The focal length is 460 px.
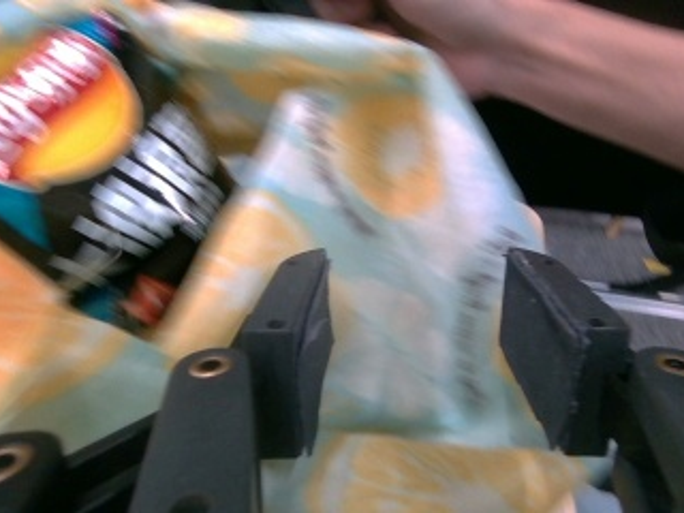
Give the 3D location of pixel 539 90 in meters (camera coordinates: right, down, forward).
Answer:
(0.106, -0.089, 0.241)

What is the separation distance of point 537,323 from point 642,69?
8.39 inches

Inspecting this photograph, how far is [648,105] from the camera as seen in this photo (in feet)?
0.758

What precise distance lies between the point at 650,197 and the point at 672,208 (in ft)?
0.072

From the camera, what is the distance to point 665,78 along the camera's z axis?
22.4cm

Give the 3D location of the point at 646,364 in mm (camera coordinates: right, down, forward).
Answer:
(44, 16, 64)

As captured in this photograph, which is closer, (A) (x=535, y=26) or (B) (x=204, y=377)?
(B) (x=204, y=377)

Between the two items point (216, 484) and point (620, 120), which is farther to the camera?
point (620, 120)

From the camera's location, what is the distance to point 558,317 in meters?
0.074

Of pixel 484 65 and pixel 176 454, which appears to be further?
pixel 484 65

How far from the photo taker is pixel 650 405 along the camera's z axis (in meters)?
0.058

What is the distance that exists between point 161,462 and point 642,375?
0.208 feet

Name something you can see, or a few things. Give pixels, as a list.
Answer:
- packet [50,118]
- bag [390,161]

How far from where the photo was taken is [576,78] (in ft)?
0.759

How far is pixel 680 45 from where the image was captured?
22.1 cm

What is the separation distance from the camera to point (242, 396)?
0.202 feet

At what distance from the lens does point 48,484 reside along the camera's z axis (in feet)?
0.179
